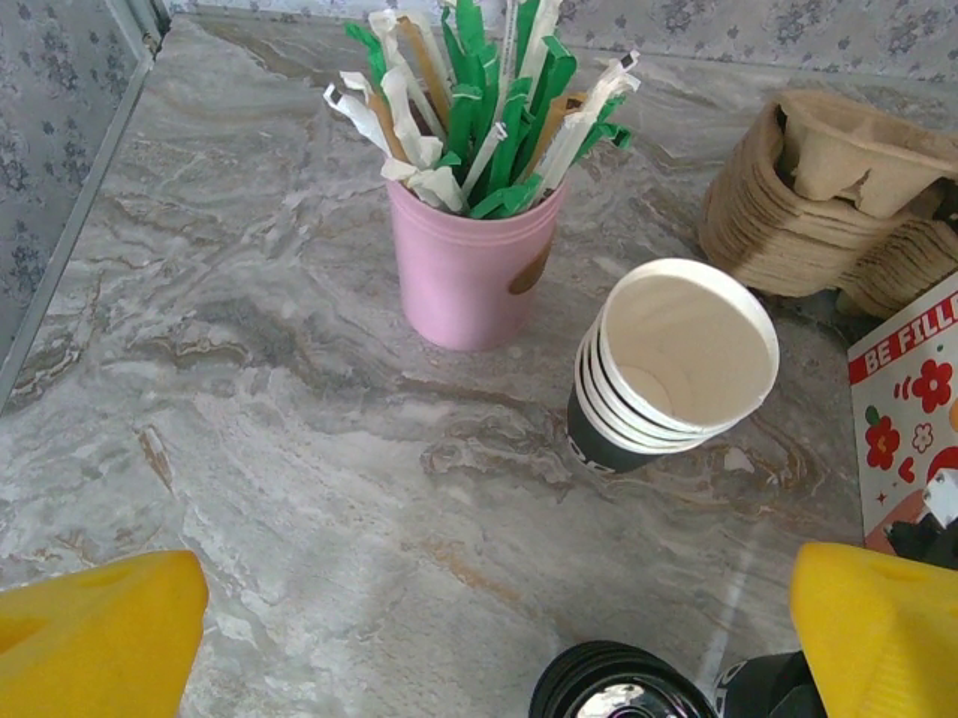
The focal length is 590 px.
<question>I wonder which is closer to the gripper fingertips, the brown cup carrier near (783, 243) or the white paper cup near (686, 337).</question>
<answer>The white paper cup</answer>
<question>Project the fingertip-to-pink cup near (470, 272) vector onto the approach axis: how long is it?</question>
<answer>Around 26.8 centimetres</answer>
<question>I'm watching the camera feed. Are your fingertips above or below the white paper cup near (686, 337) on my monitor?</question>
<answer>Below</answer>
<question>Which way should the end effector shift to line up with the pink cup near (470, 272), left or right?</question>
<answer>Left</answer>
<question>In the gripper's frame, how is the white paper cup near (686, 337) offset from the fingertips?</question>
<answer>11.2 centimetres right, 6.4 centimetres down and 24.6 centimetres forward</answer>
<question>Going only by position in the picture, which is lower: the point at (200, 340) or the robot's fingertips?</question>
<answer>The robot's fingertips</answer>
